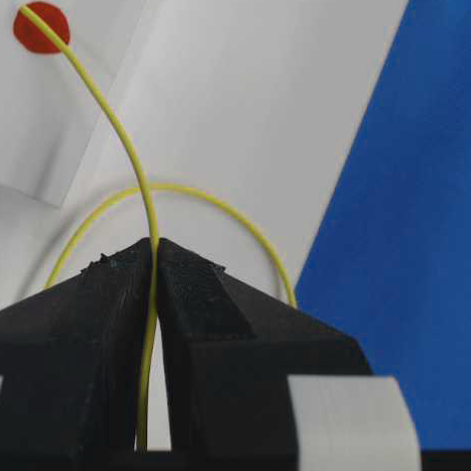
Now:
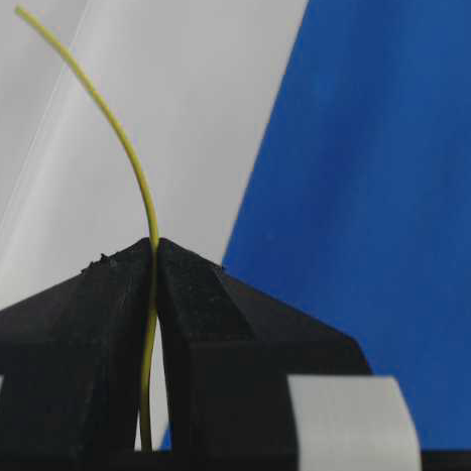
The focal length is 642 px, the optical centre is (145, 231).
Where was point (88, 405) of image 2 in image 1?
on the gripper
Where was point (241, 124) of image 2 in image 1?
[362, 33]
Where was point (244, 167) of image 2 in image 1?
[363, 85]
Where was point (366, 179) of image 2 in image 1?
out of view
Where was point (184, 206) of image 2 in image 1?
[292, 128]
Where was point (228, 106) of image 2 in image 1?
[348, 11]
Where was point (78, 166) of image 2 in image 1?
[173, 80]
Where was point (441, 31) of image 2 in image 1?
out of view
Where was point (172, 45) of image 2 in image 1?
out of view
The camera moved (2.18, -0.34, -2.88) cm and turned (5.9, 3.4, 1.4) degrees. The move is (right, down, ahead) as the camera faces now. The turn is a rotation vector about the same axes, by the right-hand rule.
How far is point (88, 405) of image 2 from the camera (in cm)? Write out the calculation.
Same point in image 1: it moves with the camera, so can't triangulate
Depth by eye ≈ 6.8 cm
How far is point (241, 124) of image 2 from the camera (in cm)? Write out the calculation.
Same point in image 1: (362, 33)
Lens distortion: small
Without the rotation = (362, 33) rotated by (-5.9, -3.4, -1.4) degrees = (311, 102)
Disparity in x = 311 - 241 = 70 px
Pixels from centre = 311 - 145 = 166 px
Depth = (focal length · move right - pixels from centre · move ahead) / disparity = (642 · 2.18 - 166 · (-2.88)) / 70 = (1399.56 - (-478.08)) / 70 = 1877.64 / 70 = 26.8 cm
